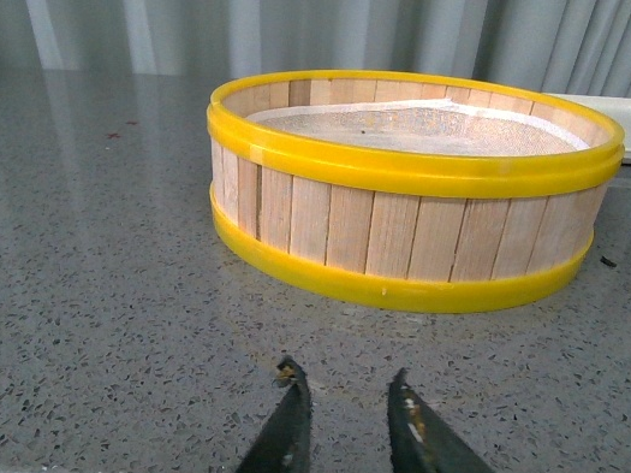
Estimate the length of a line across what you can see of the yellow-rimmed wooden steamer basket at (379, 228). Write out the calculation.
Actual span ≈ 18.4 cm
Edge pixels: (213, 170), (597, 213)
Apparent span = √((597 - 213)² + (213 - 170)²) = 386 px
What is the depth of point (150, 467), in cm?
13.9
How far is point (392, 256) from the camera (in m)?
0.201
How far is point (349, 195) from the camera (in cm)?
19.1
